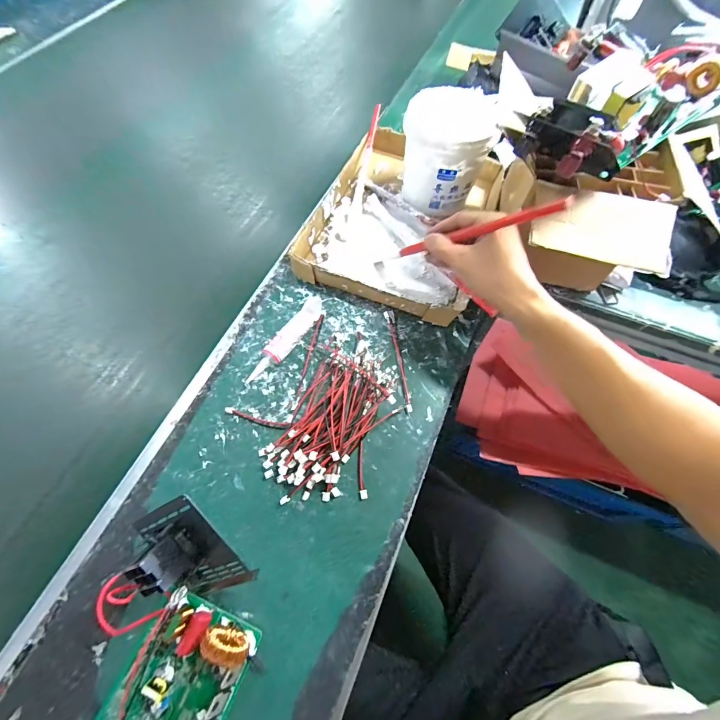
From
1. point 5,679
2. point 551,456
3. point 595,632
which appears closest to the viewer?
point 5,679

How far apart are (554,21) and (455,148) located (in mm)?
385

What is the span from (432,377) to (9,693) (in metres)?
0.482

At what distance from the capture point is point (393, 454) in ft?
1.224

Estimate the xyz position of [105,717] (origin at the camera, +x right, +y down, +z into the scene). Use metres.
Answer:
(-0.207, 0.290, 0.277)

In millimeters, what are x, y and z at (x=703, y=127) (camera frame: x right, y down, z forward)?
(452, -306, 449)

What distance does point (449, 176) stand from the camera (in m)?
0.465

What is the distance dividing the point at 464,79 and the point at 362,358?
584 mm

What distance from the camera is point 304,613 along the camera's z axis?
0.312 metres

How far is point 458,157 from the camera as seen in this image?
440 millimetres

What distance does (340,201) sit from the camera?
53.5cm

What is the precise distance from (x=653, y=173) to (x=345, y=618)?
55.4 centimetres

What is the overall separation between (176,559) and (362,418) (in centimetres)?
19.9

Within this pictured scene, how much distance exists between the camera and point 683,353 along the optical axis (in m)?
0.463

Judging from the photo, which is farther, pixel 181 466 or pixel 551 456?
pixel 551 456

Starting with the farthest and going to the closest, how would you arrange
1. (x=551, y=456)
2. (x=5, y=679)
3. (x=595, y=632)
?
(x=551, y=456) → (x=595, y=632) → (x=5, y=679)

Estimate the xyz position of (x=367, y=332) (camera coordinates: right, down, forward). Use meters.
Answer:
(0.009, -0.035, 0.437)

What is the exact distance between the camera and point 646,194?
346 millimetres

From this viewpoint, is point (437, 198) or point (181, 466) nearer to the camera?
point (181, 466)

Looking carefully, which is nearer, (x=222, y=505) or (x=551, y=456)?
(x=222, y=505)

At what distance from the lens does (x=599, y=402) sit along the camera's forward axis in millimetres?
315

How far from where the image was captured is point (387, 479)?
36.2 centimetres

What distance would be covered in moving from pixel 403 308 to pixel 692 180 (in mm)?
377
